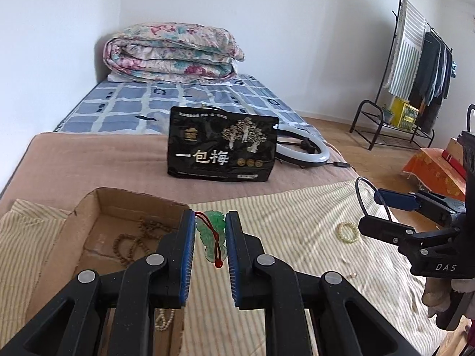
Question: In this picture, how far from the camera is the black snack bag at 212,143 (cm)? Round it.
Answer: 47 centimeters.

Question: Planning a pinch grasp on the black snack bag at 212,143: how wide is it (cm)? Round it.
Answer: 15 centimeters.

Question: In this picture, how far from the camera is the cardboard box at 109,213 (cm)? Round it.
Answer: 35 centimeters.

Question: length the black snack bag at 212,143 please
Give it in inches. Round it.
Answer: 9 inches.

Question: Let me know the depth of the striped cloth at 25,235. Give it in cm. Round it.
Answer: 27 centimeters.

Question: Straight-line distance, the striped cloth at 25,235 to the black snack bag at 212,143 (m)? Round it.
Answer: 0.41 meters.

